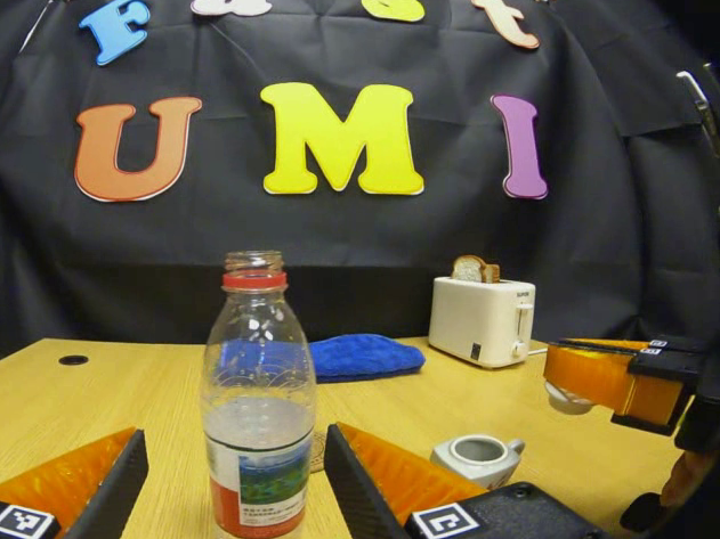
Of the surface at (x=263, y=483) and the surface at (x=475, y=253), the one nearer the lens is the surface at (x=263, y=483).
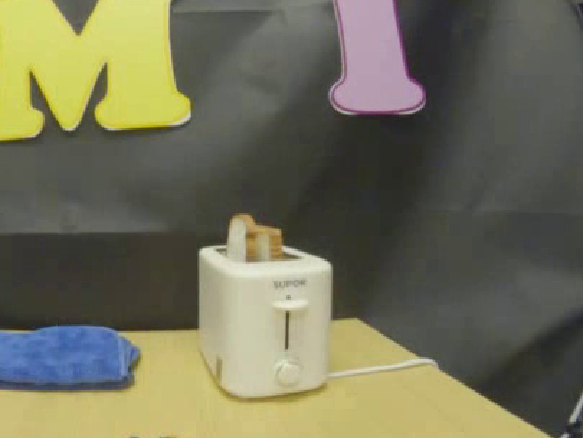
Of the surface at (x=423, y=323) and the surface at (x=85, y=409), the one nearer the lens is the surface at (x=85, y=409).
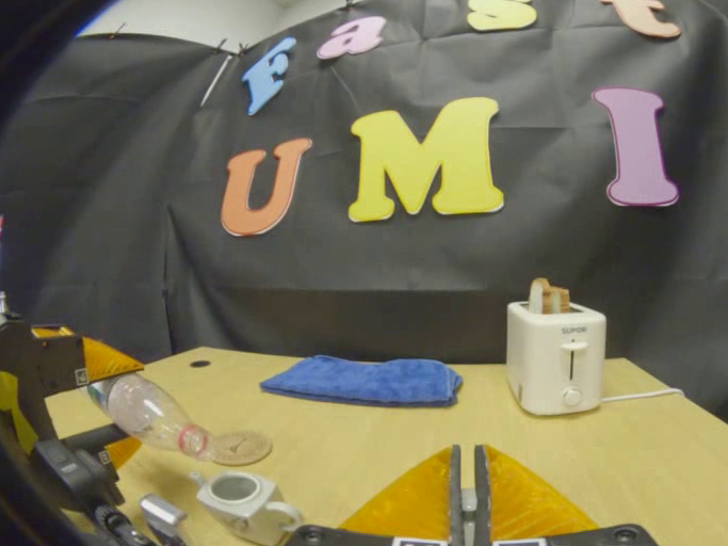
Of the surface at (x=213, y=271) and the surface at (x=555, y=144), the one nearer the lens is the surface at (x=555, y=144).
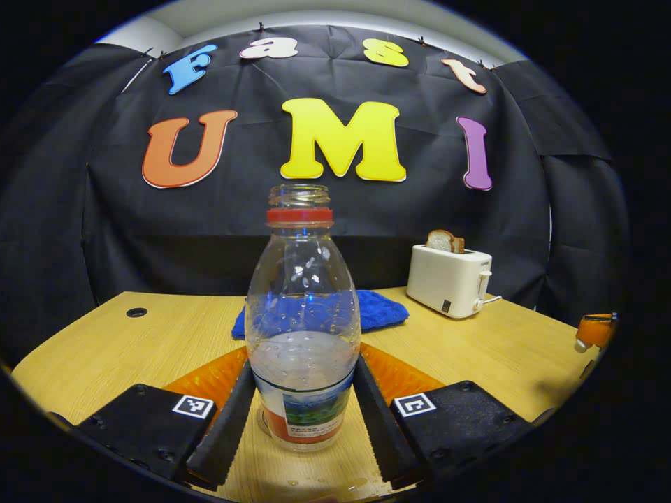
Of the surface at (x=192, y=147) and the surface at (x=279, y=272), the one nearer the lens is the surface at (x=279, y=272).
